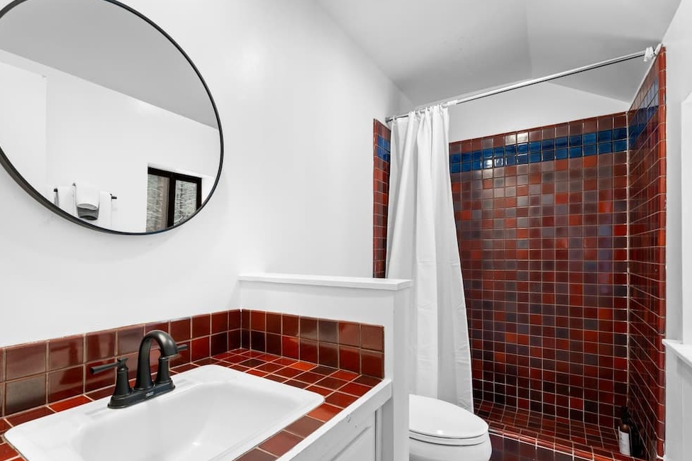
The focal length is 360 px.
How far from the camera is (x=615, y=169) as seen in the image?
236 centimetres

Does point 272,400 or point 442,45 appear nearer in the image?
point 272,400

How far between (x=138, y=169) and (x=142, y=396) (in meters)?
0.63

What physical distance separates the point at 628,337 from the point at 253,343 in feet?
7.43

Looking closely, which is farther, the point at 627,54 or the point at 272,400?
the point at 627,54

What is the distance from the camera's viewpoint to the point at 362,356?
1.07 meters

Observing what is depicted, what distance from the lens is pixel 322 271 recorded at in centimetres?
185

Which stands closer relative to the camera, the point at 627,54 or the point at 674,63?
the point at 674,63

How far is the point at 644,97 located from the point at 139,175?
7.86 ft

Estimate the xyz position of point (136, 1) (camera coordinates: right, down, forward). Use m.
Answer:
(-0.63, -0.69, 1.08)

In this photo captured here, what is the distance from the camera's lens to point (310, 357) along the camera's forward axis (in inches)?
45.3

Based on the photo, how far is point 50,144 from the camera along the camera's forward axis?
0.84 m

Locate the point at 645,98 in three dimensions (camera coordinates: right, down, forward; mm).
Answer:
(1511, -665, 1982)

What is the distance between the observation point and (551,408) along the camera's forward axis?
241 centimetres

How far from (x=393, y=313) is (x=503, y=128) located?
2.18m

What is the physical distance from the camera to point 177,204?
112 centimetres

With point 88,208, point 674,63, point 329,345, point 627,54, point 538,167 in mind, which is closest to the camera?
point 88,208

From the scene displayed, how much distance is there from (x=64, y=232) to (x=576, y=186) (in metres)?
2.72

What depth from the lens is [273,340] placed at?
48.6 inches

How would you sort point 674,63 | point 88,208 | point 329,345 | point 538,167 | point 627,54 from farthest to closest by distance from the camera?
point 538,167
point 627,54
point 674,63
point 329,345
point 88,208

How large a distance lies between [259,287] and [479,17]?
6.00 feet

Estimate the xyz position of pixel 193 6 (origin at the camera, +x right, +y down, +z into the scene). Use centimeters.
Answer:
(-53, -77, 124)

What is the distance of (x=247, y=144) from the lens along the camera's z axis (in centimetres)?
143
